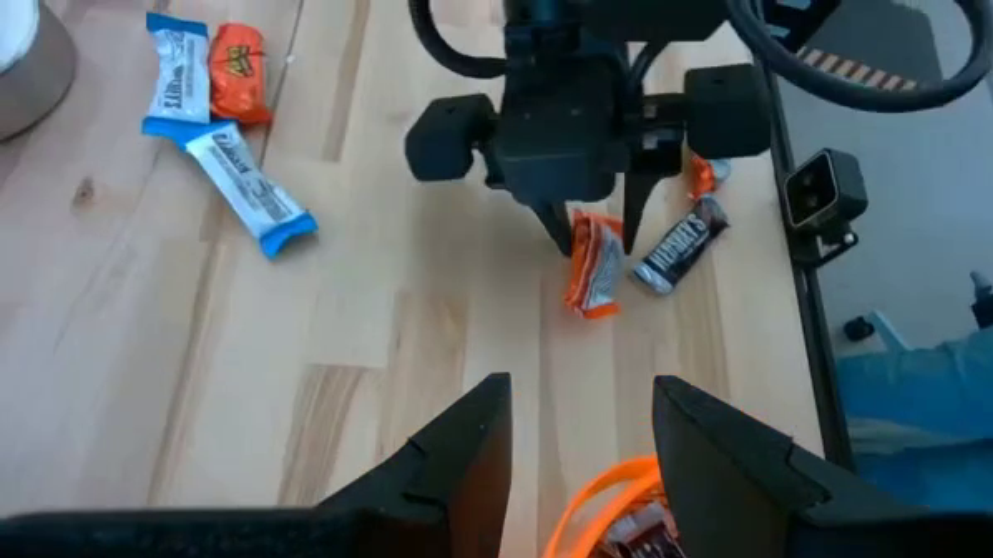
alignment offset from the tool axis to the orange candy bar near x=238, y=48 (metres)	left: 0.196 / up: 0.091
